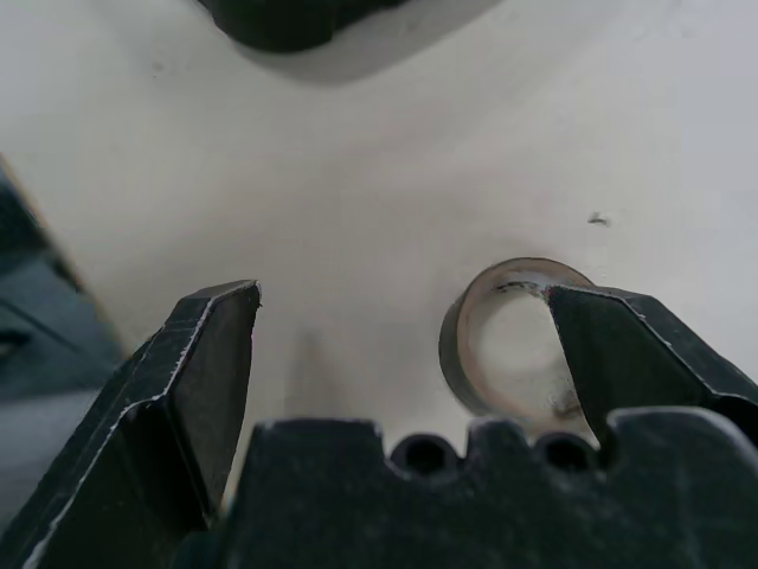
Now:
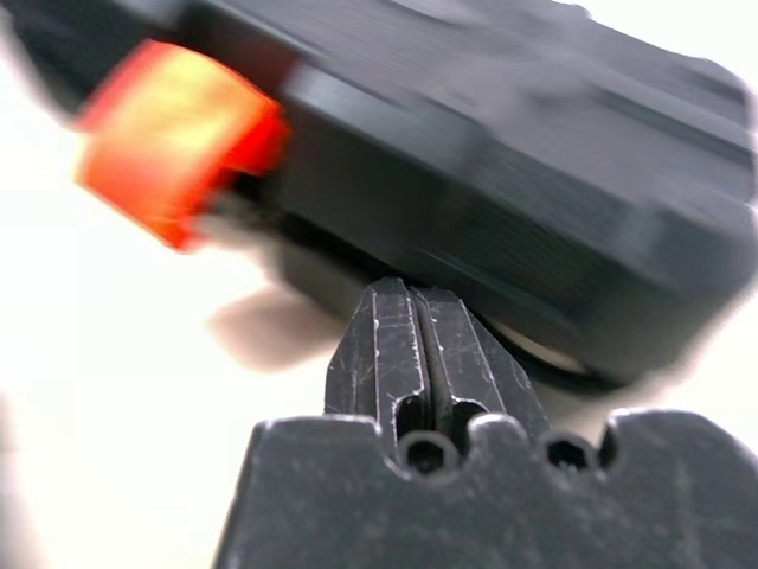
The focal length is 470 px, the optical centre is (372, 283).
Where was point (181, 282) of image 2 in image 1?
out of view
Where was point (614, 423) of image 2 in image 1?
on the gripper
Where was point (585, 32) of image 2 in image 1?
out of view
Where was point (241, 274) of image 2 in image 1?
out of view
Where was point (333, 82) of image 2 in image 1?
out of view
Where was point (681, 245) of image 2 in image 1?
out of view
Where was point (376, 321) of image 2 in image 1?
moved
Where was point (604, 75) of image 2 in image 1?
out of view
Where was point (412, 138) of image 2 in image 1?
out of view
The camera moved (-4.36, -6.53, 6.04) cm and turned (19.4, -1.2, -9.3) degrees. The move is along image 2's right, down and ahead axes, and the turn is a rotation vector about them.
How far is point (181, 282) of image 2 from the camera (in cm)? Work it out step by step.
In image 1: out of view, so can't triangulate
Estimated depth ≈ 15.0 cm
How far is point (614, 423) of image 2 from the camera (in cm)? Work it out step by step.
In image 1: it moves with the camera, so can't triangulate
Estimated depth ≈ 5.1 cm
